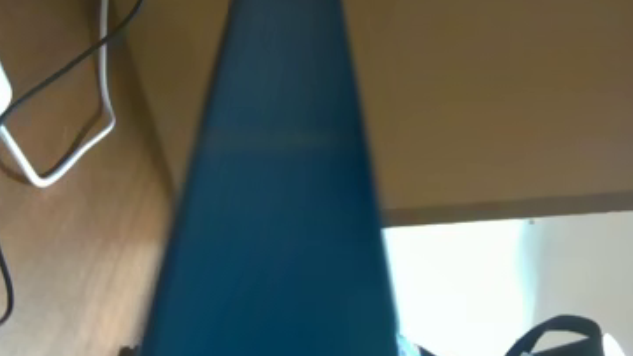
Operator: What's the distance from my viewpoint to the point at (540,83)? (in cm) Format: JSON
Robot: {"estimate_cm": 83.0}
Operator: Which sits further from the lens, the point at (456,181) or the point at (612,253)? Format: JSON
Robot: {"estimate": "point at (612,253)"}
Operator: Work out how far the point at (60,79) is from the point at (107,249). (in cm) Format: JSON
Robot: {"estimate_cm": 20.0}
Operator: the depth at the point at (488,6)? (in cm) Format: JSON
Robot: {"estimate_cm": 77.2}
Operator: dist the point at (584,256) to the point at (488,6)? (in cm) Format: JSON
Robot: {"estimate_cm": 263.0}
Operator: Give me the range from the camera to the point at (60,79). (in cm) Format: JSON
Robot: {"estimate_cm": 61.3}
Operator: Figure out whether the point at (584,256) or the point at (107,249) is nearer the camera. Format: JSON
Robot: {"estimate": "point at (107,249)"}
